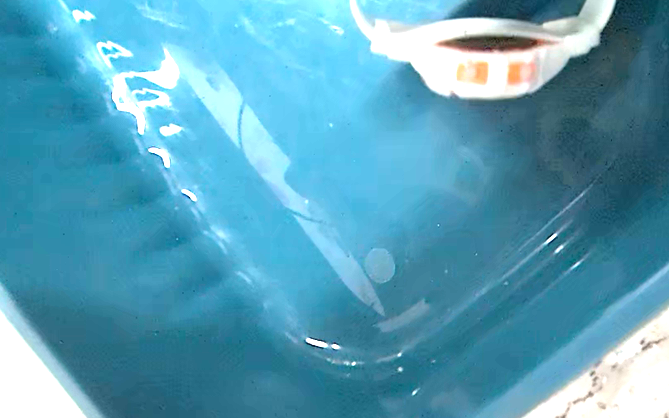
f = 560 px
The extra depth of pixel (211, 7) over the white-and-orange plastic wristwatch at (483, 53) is 2.2 inches.
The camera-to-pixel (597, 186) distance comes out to 5.4 inches.
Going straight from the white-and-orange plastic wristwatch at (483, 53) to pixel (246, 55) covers 3.1 inches.
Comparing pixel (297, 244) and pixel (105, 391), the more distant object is pixel (297, 244).
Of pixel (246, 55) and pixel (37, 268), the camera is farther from pixel (246, 55).
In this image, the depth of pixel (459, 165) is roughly 6.1 inches.
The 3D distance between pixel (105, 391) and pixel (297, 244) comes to 2.5 inches.
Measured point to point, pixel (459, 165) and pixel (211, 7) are 3.4 inches apart.
